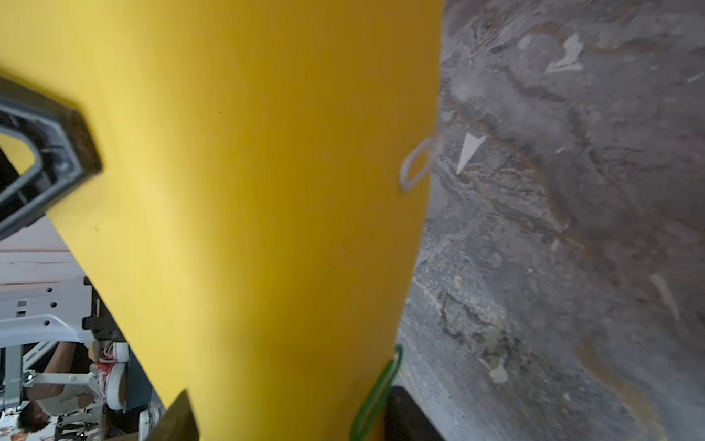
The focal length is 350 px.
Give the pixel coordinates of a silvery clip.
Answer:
[415, 164]

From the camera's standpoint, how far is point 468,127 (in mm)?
178

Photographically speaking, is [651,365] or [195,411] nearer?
[195,411]

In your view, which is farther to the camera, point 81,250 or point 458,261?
point 458,261

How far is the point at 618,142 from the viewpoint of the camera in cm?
13.6

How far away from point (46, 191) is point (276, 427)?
77 millimetres

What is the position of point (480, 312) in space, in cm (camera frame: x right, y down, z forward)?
(5.6, 3.9, 17.4)

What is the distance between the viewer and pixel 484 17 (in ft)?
0.565

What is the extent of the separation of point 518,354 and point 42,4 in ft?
0.607

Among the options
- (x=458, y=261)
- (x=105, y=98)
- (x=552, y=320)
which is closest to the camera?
(x=105, y=98)

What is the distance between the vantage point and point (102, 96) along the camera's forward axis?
5.9cm

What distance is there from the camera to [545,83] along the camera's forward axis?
0.153 meters

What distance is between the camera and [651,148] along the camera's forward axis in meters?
0.130

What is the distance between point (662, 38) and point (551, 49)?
0.106 ft

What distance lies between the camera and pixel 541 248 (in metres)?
0.154

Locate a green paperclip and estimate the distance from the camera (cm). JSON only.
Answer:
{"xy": [377, 397], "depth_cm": 8.9}

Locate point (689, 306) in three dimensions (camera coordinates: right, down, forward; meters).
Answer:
(0.098, 0.023, 0.124)

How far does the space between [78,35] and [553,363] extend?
0.579 ft

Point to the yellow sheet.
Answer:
[246, 171]

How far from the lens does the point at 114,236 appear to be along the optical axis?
0.281 ft
